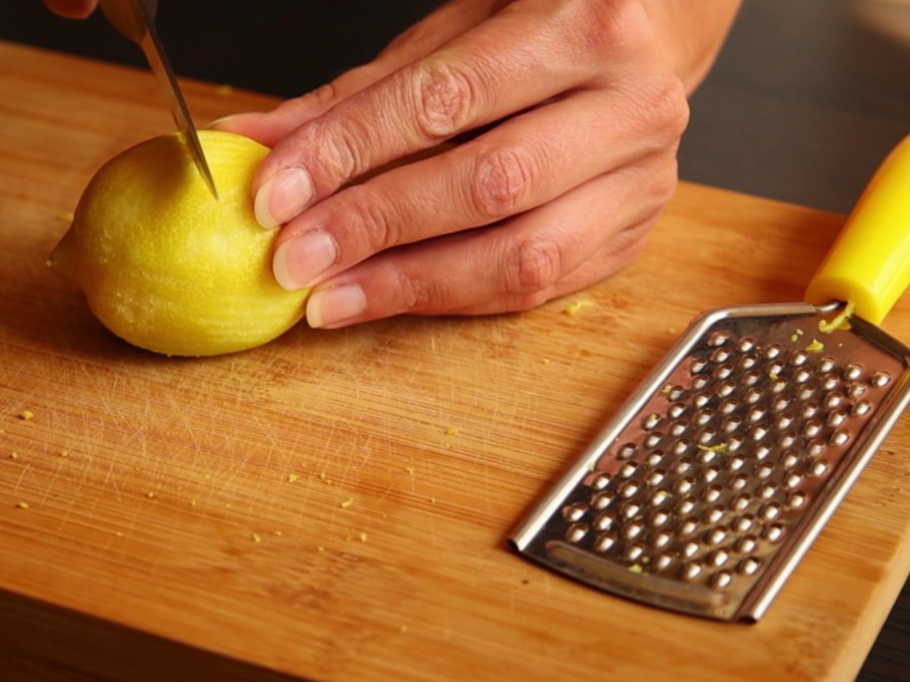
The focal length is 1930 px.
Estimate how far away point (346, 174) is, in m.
0.515
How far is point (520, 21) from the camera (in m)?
0.533
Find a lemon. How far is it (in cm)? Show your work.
Location: (177, 251)
Edge pixels: (100, 169), (264, 341)
Apparent size = √((264 - 100)² + (341 - 169)²) = 238 px
Real size ≈ 6.3 cm
Depth = focal length · real size / apparent size = 1930 · 6.3 / 238 = 51.1 cm
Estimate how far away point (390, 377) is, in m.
0.528
